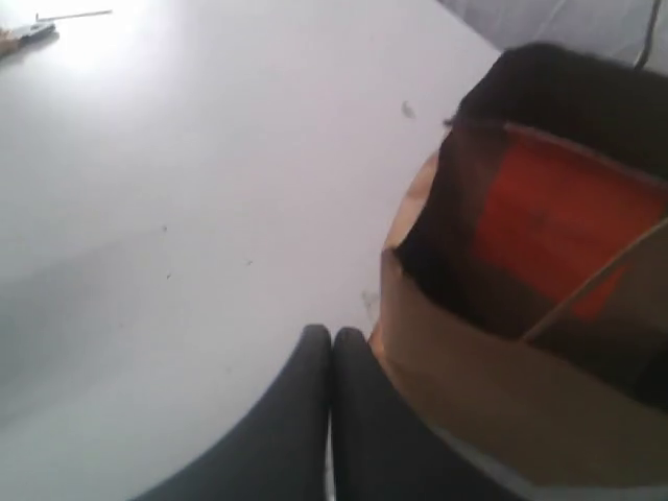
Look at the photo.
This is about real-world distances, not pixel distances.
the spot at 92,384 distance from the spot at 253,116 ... 34.3 centimetres
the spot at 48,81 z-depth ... 66.2 centimetres
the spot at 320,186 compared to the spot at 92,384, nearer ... the spot at 92,384
